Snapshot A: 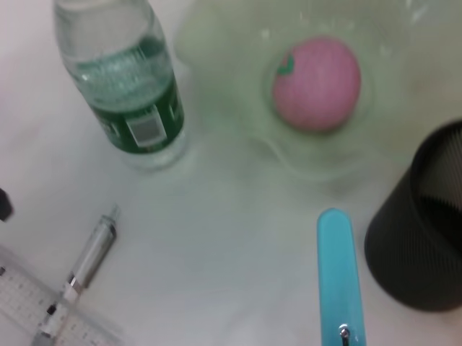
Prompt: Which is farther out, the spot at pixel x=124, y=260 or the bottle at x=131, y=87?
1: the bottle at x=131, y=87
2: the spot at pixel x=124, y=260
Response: 2

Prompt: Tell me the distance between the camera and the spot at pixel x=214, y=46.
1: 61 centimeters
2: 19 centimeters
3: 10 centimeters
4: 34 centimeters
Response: 4

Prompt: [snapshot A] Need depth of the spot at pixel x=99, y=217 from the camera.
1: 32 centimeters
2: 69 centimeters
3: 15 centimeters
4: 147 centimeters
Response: 1

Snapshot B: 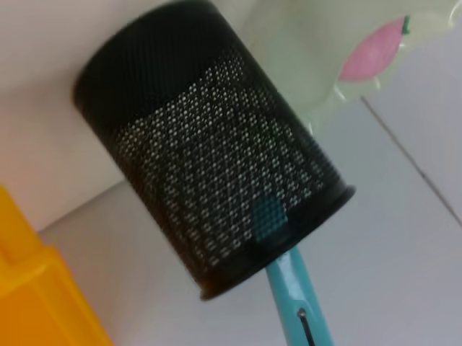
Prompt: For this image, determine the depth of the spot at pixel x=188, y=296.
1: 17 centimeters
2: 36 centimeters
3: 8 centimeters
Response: 2

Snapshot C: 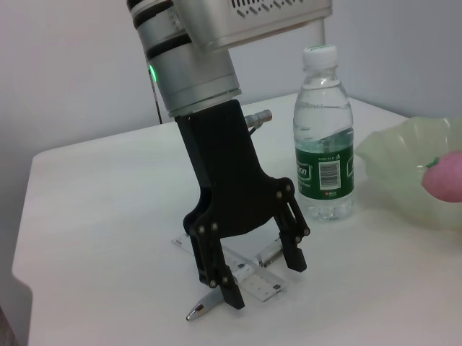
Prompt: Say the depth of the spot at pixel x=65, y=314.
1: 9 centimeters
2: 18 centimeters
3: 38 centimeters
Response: 3

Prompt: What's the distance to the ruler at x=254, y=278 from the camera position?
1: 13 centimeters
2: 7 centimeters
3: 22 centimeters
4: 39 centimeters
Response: 4

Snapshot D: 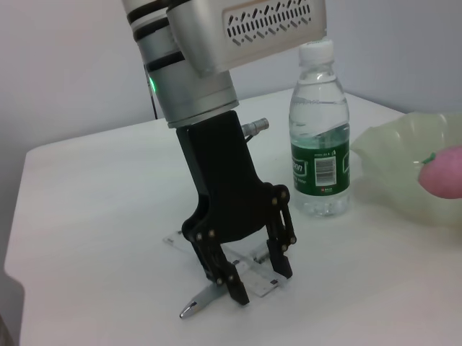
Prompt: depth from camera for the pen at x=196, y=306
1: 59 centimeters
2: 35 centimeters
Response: 2

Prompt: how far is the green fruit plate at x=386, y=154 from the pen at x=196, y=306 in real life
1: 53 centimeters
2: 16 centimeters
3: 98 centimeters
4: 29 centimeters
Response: 4

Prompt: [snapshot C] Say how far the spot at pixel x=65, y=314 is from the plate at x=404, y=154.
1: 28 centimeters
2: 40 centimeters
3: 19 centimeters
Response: 2

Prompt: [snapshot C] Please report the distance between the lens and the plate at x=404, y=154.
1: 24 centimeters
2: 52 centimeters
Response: 2

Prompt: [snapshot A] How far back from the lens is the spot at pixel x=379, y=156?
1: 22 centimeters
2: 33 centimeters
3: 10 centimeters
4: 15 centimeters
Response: 2

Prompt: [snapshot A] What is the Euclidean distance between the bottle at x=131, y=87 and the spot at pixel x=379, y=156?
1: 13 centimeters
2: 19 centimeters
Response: 2

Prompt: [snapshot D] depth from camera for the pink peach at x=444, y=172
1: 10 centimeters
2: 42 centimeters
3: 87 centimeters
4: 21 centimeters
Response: 2

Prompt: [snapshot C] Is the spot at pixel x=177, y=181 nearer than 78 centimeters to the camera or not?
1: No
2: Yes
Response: 2

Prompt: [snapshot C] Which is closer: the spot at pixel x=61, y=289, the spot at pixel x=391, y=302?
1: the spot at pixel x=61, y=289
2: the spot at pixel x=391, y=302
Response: 2

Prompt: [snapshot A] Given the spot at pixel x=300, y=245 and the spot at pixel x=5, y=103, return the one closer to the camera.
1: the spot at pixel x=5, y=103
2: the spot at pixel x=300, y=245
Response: 2

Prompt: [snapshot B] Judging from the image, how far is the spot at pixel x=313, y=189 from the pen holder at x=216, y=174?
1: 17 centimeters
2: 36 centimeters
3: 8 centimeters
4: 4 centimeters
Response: 4

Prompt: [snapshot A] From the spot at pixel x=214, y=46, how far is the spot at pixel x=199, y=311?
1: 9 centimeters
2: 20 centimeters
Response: 2

